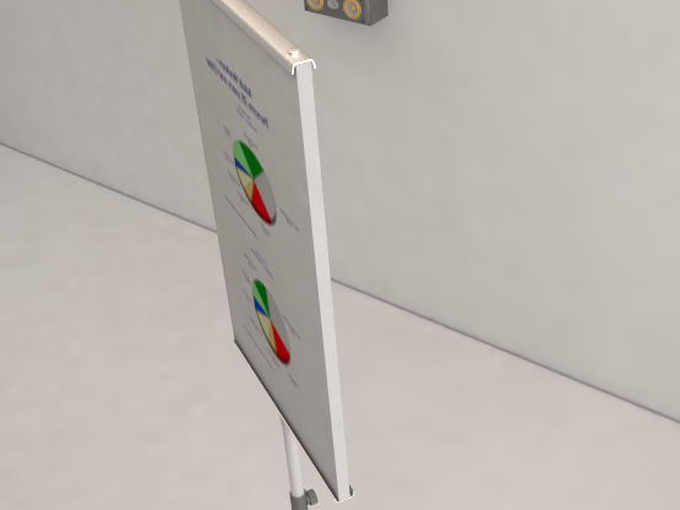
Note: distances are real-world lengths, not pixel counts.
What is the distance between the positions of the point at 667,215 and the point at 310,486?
153 cm

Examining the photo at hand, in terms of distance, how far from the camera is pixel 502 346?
4.39 m

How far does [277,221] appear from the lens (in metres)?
2.19

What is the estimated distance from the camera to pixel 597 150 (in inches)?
144

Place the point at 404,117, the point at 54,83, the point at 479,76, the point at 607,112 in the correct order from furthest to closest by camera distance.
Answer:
1. the point at 54,83
2. the point at 404,117
3. the point at 479,76
4. the point at 607,112

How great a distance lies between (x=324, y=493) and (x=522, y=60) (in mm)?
1631

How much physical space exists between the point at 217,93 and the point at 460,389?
7.24ft

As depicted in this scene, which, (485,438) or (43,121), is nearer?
(485,438)

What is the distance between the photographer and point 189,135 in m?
5.01

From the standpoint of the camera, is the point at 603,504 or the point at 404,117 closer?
the point at 603,504

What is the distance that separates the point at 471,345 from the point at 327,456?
2.12m

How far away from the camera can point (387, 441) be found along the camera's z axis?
158 inches

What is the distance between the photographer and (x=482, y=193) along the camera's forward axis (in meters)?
4.06

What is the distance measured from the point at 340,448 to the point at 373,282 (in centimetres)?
240

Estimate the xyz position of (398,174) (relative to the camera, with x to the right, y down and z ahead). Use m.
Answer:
(0.23, -0.31, 4.28)

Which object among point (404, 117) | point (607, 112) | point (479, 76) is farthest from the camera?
point (404, 117)

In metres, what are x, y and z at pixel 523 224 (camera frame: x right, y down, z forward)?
(0.67, -0.11, 4.01)

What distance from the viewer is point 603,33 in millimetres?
3423

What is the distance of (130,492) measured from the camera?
3877 mm

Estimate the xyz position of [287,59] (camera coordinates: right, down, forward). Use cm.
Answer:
(-9, -33, 183)

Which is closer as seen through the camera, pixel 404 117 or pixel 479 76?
pixel 479 76

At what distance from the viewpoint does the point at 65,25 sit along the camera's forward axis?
5200 millimetres

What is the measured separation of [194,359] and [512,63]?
177 cm
